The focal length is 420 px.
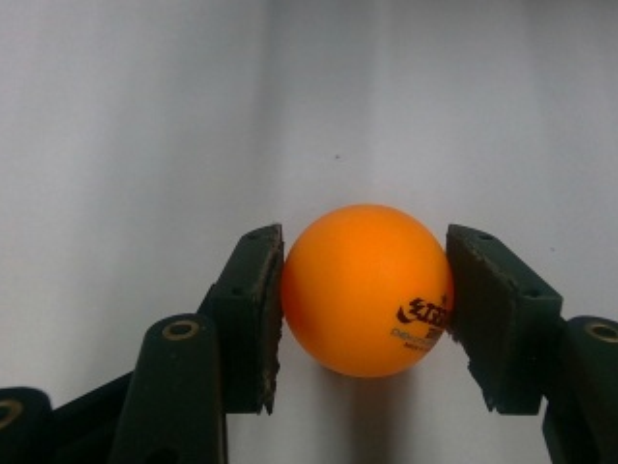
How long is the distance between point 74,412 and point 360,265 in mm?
51

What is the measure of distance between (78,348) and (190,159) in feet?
0.241

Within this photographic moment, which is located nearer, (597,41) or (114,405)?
(114,405)

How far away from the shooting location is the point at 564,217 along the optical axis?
0.137 m

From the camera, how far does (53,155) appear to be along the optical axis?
161mm

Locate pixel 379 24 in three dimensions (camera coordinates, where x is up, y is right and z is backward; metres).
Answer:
(0.083, 0.028, -0.166)

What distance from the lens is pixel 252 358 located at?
0.233 ft

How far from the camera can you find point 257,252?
0.087 meters

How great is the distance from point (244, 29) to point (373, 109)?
2.52 inches

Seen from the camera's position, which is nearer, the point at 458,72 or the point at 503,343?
the point at 503,343

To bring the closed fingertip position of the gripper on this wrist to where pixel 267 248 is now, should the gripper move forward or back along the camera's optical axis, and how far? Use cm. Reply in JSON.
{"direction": "back", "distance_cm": 2.3}

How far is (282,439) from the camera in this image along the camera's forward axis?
124mm

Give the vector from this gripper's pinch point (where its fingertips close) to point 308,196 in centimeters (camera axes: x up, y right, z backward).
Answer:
(2.0, -1.5, -3.4)

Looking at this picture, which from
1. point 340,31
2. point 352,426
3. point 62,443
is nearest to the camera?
point 62,443

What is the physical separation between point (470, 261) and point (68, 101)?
163mm

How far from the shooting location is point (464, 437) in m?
0.120

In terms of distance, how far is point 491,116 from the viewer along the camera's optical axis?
150 mm

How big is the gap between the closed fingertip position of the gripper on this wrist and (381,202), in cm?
3.7

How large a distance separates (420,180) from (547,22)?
0.086m

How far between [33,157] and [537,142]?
18.6cm

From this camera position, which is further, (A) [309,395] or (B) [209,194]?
(B) [209,194]

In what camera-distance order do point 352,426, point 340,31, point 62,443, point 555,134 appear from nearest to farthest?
point 62,443 < point 352,426 < point 555,134 < point 340,31

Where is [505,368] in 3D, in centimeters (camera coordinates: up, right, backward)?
(-2.3, 3.4, -7.0)

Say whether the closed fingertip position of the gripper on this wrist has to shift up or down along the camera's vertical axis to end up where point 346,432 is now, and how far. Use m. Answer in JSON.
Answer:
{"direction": "down", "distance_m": 0.052}

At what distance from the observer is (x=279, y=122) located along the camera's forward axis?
0.514 feet

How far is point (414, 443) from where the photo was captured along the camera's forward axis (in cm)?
12.1

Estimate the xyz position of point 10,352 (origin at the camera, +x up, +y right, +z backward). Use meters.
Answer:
(-0.039, -0.097, -0.140)
